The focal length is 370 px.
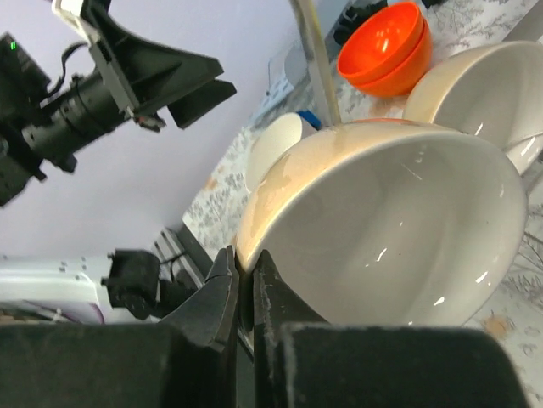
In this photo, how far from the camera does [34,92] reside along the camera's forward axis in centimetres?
33.5

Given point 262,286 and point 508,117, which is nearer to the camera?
point 262,286

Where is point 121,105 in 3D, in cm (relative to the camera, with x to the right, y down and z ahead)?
(-13.0, -8.5, 31.0)

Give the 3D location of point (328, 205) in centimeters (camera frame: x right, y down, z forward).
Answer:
(2.6, 0.1, 17.4)

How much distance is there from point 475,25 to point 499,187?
41.7 cm

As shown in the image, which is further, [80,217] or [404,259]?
[80,217]

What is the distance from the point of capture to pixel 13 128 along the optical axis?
1.132ft

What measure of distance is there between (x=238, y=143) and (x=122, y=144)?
0.247m

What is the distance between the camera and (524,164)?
0.310 m

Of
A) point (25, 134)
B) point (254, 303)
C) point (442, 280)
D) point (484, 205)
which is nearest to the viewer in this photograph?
point (254, 303)

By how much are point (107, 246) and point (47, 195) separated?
0.544ft

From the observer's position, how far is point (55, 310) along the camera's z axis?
652 millimetres

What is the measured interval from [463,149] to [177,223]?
775mm

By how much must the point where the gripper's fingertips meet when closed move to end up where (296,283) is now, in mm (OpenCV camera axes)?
(21, 17, 25)

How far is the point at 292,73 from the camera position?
53.6cm

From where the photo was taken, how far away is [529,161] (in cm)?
30.8

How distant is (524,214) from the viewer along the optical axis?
0.145m

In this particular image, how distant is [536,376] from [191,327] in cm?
28.4

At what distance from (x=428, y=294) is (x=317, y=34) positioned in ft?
0.630

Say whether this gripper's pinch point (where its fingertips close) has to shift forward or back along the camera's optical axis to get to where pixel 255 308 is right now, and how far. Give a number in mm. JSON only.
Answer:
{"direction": "back", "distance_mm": 66}

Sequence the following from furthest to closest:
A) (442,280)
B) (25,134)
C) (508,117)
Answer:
(25,134)
(508,117)
(442,280)

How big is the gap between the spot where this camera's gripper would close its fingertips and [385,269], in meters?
0.078

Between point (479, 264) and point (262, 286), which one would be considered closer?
point (262, 286)

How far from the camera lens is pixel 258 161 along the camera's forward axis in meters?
0.526

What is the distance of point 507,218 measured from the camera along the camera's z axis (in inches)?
5.89

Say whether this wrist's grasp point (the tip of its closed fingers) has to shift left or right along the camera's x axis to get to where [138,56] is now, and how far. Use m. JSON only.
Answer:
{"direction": "left", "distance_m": 0.107}

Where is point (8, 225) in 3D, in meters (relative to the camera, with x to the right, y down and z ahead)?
(-0.528, 0.043, 0.701)
